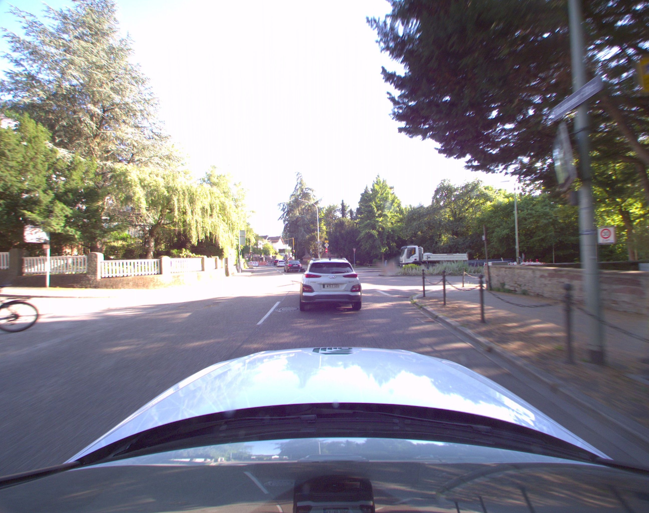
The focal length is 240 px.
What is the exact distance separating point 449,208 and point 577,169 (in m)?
36.9

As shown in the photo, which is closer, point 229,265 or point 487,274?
point 487,274

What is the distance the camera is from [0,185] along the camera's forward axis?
34.9ft

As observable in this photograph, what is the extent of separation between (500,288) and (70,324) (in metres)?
13.7

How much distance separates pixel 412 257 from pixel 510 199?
13.7 m

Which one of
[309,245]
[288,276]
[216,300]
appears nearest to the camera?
[216,300]

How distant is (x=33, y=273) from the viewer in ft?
38.7

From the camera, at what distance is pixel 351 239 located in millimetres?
40703

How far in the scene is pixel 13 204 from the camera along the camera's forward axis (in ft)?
36.4

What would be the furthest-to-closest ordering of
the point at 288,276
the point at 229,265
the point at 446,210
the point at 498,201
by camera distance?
the point at 446,210, the point at 498,201, the point at 229,265, the point at 288,276

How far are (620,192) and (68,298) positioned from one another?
58.1 feet

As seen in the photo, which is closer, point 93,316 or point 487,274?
point 93,316

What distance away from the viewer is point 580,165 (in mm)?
3198

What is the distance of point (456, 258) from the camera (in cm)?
2351

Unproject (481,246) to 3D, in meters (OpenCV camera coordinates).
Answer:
(20.75, -1.31, 31.73)

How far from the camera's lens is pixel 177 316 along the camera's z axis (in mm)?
6663

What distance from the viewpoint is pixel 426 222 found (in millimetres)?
33739

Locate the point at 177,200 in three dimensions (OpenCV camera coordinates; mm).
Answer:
(-7989, -3029, 13367)

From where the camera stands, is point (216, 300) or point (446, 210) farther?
point (446, 210)

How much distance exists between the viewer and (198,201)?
1373cm

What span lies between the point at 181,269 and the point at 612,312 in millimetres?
17679

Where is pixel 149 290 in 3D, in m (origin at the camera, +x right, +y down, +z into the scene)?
(-8.86, 1.69, 12.53)

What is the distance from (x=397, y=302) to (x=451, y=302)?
65.1 inches
